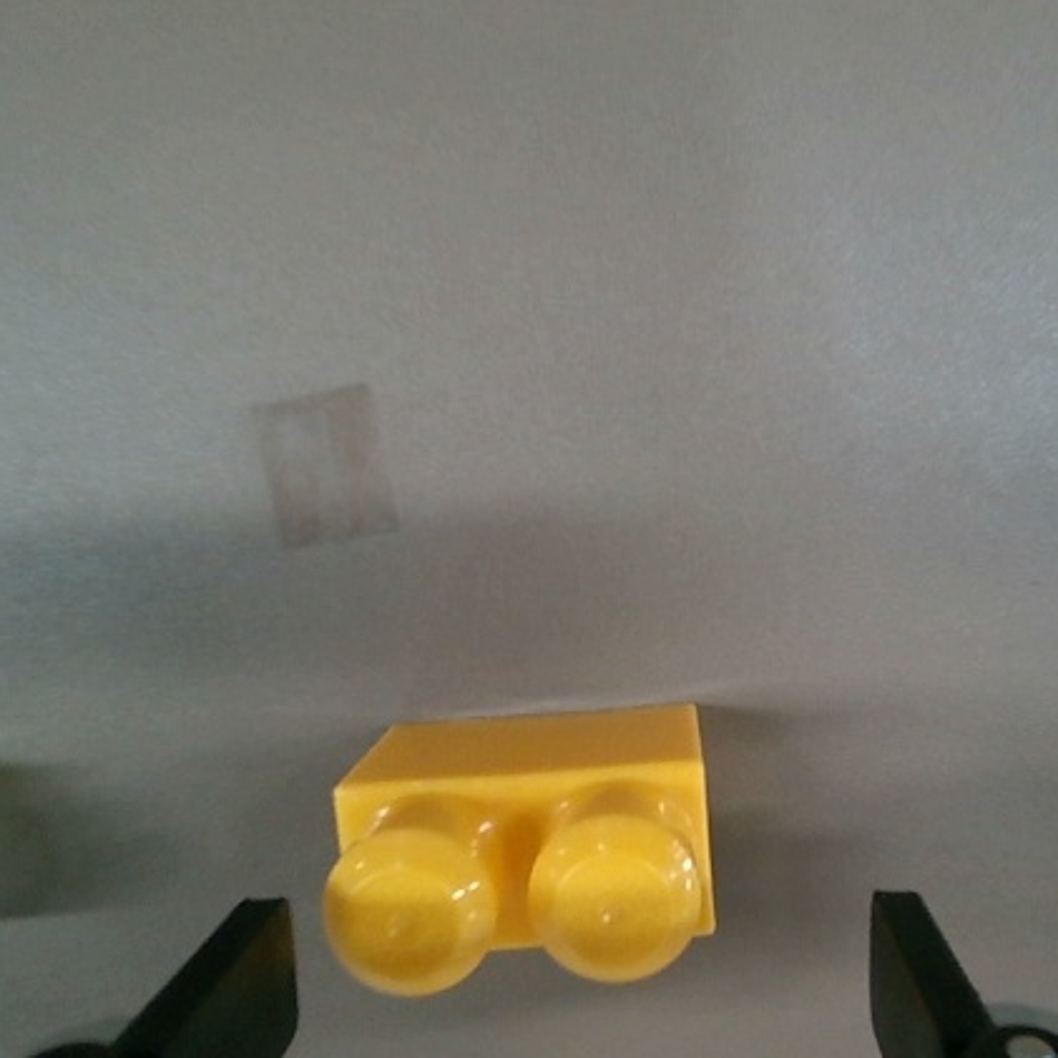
What depth does the camera see the yellow block at, in metres?
0.160

What's the yellow block's width, in metres?
0.060

